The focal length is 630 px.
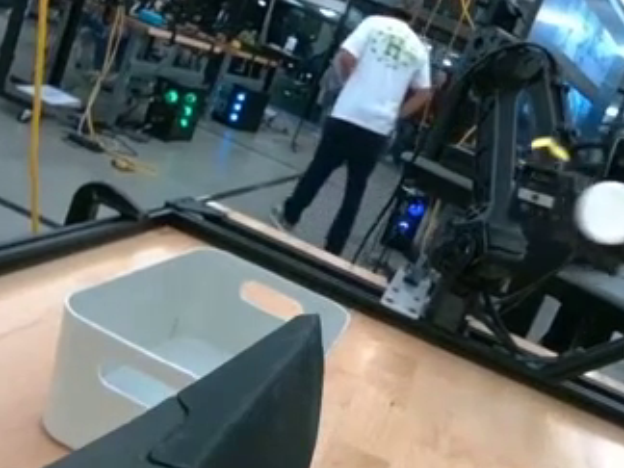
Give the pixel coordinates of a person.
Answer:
(368, 99)

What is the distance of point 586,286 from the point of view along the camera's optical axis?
3.746 ft

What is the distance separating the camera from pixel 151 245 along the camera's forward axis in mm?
728

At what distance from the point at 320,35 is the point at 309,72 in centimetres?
33.2

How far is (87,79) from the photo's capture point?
4905 millimetres

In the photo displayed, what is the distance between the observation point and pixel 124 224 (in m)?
0.723

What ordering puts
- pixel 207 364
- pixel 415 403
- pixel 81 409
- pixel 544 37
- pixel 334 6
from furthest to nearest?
1. pixel 334 6
2. pixel 544 37
3. pixel 415 403
4. pixel 207 364
5. pixel 81 409

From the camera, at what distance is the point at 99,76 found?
4746mm

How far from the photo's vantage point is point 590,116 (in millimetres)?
1638

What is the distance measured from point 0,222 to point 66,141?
5.208 ft

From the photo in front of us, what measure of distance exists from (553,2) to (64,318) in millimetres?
1160

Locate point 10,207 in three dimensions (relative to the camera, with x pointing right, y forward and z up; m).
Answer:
(-1.345, 3.072, 0.125)

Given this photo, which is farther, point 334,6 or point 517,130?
point 334,6

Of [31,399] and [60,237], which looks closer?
[31,399]

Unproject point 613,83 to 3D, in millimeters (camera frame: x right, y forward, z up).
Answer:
(855, 1652, 428)

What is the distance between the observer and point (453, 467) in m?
0.502

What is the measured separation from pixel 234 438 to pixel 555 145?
642 millimetres

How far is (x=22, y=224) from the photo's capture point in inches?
116.76
